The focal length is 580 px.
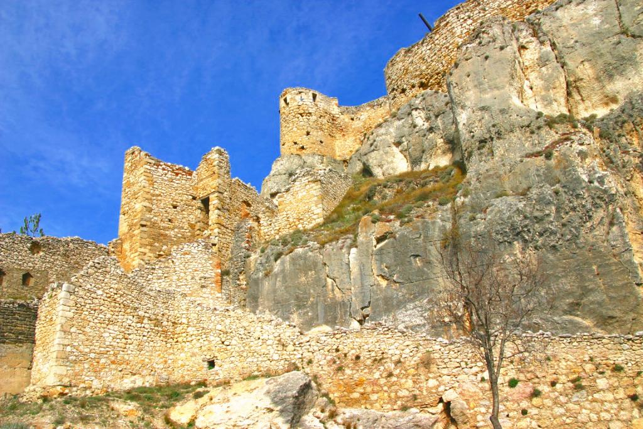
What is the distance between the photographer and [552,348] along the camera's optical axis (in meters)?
13.2

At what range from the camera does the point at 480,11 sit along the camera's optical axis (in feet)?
87.2

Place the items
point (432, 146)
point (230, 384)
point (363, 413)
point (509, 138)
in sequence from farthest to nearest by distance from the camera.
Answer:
point (432, 146) > point (509, 138) > point (230, 384) > point (363, 413)

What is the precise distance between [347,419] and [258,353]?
161 inches

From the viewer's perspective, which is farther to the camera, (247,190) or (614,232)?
(247,190)

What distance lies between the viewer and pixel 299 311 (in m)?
18.5

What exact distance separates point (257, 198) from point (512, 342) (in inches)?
623

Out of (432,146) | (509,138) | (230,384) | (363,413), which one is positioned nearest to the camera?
(363,413)

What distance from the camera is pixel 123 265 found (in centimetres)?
2317

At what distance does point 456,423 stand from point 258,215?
15025 mm

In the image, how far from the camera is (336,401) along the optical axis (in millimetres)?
14727

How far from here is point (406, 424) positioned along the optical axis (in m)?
13.2

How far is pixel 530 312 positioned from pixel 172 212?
50.4ft

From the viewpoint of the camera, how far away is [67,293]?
15.9 metres

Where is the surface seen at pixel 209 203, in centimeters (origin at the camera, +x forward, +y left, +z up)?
(2492, 485, 49)

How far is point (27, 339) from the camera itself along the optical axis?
18.0m

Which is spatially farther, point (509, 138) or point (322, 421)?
point (509, 138)

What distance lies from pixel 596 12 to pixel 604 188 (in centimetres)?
931

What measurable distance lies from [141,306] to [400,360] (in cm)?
823

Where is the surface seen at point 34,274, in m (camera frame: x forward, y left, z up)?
(21.67, 10.82, -2.27)

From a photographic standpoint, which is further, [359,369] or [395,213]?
[395,213]

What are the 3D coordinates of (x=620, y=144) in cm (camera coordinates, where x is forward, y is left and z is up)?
(1841, -957, 225)

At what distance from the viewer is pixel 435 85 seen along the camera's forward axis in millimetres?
26984
